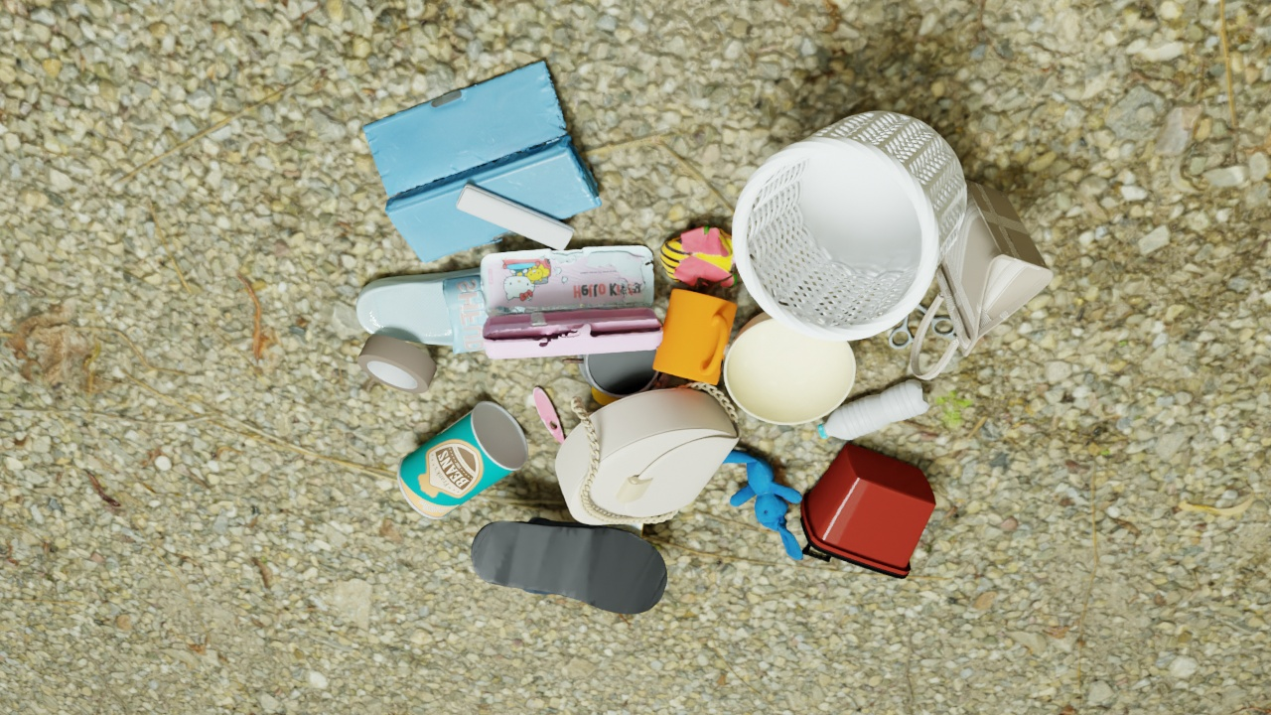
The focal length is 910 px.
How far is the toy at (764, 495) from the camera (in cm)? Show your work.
Edge pixels: (732, 450), (801, 559)
Actual size ≈ 17.1 cm
Size in pixels = √((801 - 732)² + (559 - 450)²) = 129 px
Distance from the camera = focal length · actual size / size in pixels = 910 · 17.1 / 129 = 120.6 cm
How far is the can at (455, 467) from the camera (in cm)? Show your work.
Edge pixels: (407, 502), (517, 421)
Actual size ≈ 17.9 cm
Size in pixels = √((517 - 407)² + (502 - 421)²) = 137 px
Distance from the camera = focal length · actual size / size in pixels = 910 · 17.9 / 137 = 118.9 cm
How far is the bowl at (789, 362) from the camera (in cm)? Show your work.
Edge pixels: (726, 353), (848, 396)
Actual size ≈ 15.3 cm
Size in pixels = √((848 - 726)² + (396 - 353)²) = 129 px
Distance from the camera = focal length · actual size / size in pixels = 910 · 15.3 / 129 = 107.9 cm
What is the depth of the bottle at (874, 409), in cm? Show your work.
Edge pixels: (819, 432), (923, 394)
Actual size ≈ 13.9 cm
Size in pixels = √((923 - 819)² + (432 - 394)²) = 111 px
Distance from the camera = focal length · actual size / size in pixels = 910 · 13.9 / 111 = 114.0 cm
